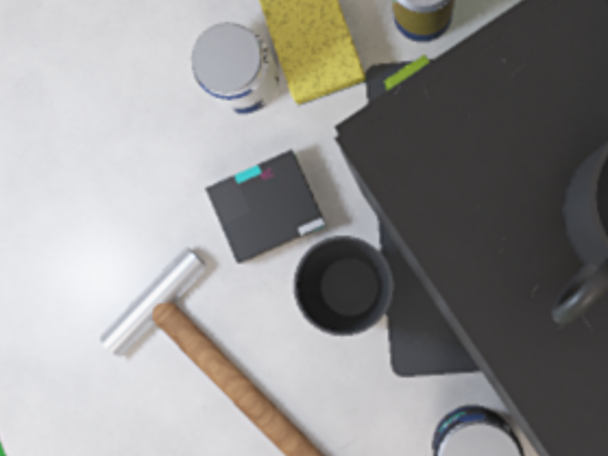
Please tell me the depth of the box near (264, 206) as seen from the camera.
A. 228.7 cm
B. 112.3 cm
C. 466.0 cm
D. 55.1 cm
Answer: B
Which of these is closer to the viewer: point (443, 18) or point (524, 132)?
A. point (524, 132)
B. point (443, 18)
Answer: A
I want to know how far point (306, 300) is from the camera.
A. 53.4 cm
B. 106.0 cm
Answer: B
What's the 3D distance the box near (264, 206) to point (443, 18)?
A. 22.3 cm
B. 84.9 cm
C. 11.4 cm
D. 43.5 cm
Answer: A
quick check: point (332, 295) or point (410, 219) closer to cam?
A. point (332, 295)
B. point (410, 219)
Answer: B
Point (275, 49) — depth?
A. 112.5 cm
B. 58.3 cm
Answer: A
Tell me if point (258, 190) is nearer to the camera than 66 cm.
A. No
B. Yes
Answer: A
